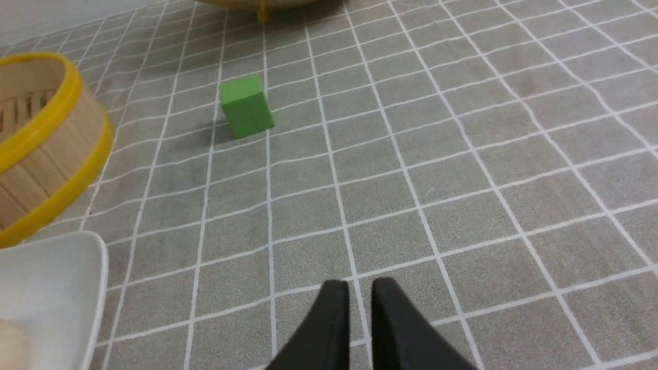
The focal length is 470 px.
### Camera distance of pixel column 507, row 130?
approximately 334 mm

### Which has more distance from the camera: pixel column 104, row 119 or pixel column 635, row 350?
pixel column 104, row 119

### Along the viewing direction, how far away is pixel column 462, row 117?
approximately 356 mm

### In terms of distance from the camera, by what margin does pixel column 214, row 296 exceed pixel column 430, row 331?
approximately 193 mm

